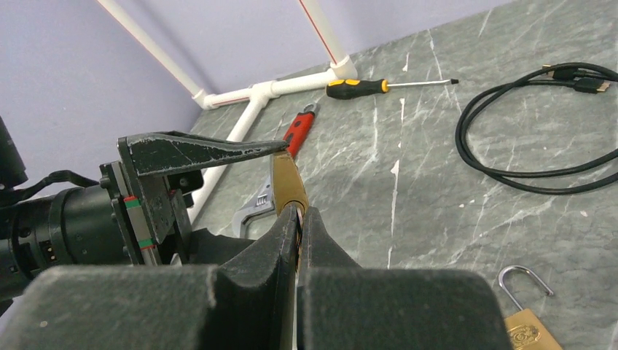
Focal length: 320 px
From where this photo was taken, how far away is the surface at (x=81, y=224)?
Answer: 18.1cm
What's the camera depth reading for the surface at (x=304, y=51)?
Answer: 61.9cm
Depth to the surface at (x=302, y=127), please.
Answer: 49.9cm
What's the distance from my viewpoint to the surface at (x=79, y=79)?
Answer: 56.9cm
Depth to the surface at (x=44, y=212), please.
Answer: 18.3cm
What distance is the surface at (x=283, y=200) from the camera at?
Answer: 16.5cm
